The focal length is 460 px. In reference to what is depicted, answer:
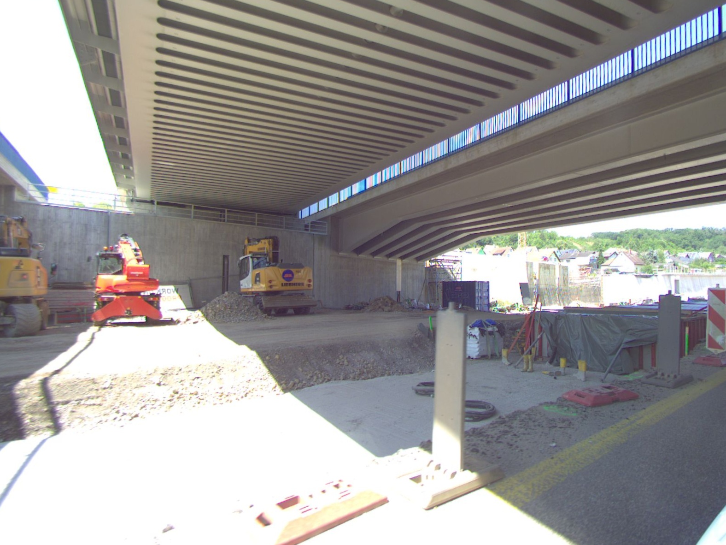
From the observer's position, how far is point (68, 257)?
997 inches

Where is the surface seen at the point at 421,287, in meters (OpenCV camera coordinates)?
(5.49, 1.32, 42.24)

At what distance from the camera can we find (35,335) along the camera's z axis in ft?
51.2

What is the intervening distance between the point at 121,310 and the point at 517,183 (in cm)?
1671

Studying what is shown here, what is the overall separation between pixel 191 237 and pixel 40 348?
56.2 feet

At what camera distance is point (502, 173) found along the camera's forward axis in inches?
790

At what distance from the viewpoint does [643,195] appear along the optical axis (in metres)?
19.5

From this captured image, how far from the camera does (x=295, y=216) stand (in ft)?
116

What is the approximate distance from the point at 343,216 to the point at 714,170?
24806 millimetres

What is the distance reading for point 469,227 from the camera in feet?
108

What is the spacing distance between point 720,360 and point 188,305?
87.5 ft

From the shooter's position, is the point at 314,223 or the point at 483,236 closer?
the point at 483,236

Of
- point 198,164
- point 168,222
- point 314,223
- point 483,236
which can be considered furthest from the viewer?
point 314,223

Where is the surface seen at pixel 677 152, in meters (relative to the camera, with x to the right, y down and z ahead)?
(10.69, -3.91, 15.00)

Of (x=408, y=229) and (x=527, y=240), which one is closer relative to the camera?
(x=408, y=229)

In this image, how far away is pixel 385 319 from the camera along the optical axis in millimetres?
20115

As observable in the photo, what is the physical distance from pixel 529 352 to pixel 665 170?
997cm

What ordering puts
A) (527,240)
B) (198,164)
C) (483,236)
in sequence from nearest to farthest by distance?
(198,164) < (483,236) < (527,240)

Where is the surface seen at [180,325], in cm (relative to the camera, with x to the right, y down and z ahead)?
(-675, 190, 1733)

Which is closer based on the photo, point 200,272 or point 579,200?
point 579,200

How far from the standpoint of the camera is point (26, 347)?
13.0m

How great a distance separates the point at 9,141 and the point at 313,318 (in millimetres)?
16380

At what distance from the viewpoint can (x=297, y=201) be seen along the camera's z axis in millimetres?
30723
